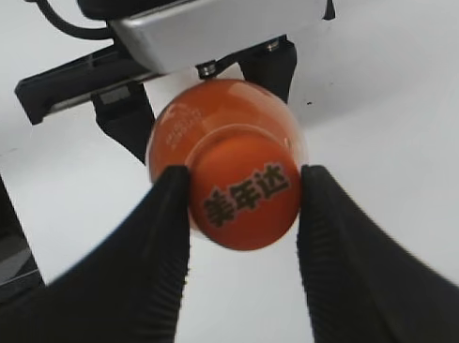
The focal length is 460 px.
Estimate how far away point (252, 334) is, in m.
0.366
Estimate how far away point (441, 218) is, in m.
0.365
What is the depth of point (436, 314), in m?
0.062
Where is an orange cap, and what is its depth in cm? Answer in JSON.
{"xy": [245, 178], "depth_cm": 11.0}
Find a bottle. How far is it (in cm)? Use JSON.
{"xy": [237, 139], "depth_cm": 11.3}
